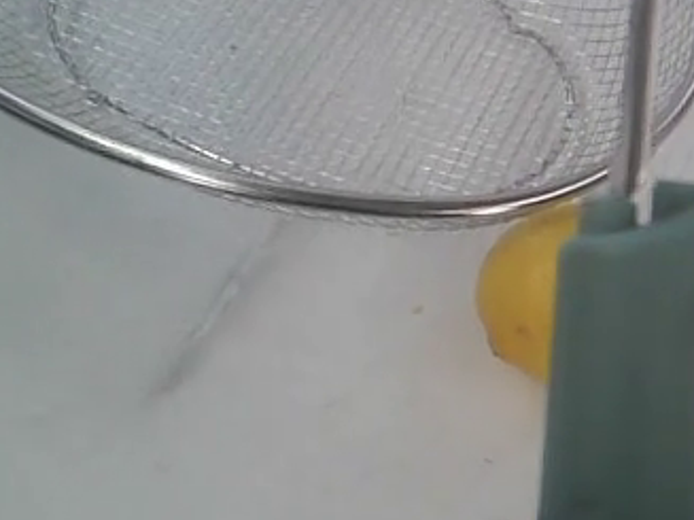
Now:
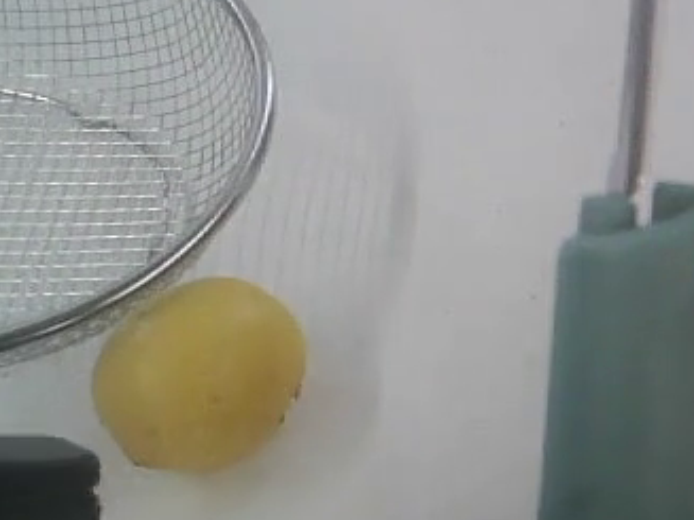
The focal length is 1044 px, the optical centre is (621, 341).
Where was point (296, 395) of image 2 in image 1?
hidden
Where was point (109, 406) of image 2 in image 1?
[489, 294]
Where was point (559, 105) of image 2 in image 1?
out of view
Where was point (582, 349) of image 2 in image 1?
moved
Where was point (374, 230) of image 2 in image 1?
out of view
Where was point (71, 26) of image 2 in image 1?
out of view
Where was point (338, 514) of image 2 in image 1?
hidden
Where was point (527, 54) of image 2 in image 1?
out of view
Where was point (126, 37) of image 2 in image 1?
out of view
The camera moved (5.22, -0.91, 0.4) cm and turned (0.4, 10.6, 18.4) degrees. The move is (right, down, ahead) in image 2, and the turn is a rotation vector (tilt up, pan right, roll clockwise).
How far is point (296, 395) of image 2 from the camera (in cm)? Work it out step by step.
Match in image 1: hidden, so can't triangulate
Depth ≈ 36.1 cm
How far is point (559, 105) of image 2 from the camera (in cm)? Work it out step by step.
Match in image 1: out of view, so can't triangulate
Depth ≈ 45.7 cm
